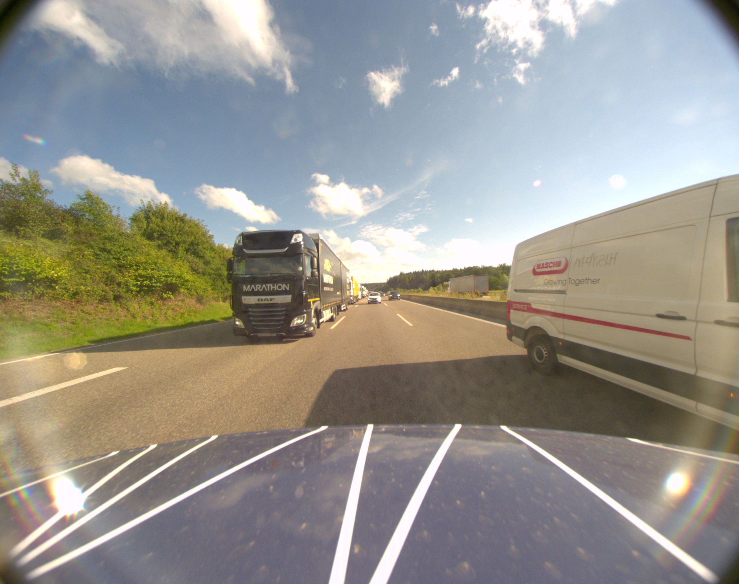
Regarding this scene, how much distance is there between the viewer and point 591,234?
11.9 ft

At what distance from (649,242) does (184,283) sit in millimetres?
24508

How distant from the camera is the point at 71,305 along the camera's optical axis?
44.4 ft

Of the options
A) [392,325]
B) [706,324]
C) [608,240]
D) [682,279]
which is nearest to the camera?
[706,324]

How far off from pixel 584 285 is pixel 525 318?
1380 millimetres

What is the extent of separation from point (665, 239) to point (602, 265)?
2.03 ft

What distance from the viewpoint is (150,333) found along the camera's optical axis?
40.9ft

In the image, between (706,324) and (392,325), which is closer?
(706,324)

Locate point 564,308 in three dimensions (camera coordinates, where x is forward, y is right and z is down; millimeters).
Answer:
(3929, 2931, 201)

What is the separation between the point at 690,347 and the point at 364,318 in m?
14.5

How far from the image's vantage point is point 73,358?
7.58 meters

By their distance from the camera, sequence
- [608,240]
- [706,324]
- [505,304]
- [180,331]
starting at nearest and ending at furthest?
[706,324]
[608,240]
[505,304]
[180,331]

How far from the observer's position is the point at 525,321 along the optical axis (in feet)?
15.9

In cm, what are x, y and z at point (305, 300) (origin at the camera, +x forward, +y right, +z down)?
(828, -209, 17)

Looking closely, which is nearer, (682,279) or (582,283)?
(682,279)

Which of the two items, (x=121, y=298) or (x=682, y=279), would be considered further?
(x=121, y=298)

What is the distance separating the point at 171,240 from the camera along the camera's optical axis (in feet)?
83.9

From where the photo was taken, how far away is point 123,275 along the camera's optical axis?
16849 mm

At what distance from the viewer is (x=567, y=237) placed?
4.05 m

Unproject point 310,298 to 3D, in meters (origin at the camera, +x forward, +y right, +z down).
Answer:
(8.86, -2.07, 0.12)

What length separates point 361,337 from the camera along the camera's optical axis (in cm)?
955

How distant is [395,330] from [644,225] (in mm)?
8376

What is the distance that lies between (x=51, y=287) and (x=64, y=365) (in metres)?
10.2
